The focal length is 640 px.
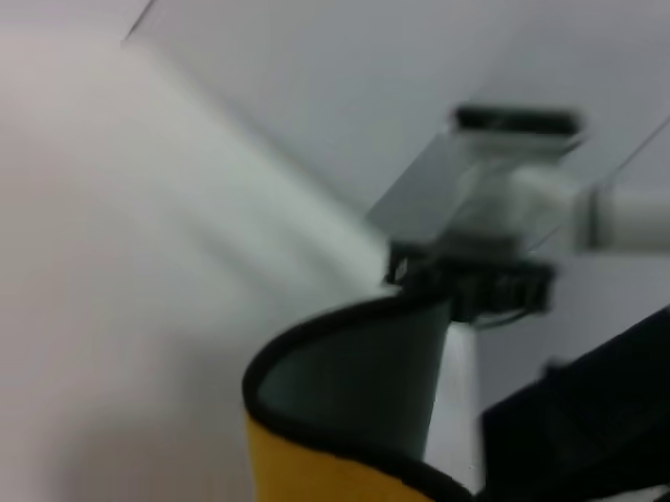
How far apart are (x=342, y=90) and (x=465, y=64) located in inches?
5.98

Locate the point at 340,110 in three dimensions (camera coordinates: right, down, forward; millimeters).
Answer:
(16, -181, 805)

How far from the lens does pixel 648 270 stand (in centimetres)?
102.1

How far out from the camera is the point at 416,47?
0.774m

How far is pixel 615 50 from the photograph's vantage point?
2.579ft

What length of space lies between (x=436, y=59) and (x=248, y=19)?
0.231 m

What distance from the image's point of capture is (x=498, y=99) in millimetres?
802

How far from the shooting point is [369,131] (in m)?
0.814

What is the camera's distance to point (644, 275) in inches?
40.27

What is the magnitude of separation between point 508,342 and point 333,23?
0.589 m

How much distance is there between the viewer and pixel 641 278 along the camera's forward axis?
1.024 metres

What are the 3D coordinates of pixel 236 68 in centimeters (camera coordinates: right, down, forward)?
(-11.3, -22.9, 78.9)

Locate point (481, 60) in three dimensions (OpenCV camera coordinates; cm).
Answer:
(18.6, -23.6, 78.1)

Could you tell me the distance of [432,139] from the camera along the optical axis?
82.0 centimetres

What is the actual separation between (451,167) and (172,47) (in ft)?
1.246

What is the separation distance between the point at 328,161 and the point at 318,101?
0.077 meters

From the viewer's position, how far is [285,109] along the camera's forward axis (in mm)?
806

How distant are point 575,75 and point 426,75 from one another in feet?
0.605
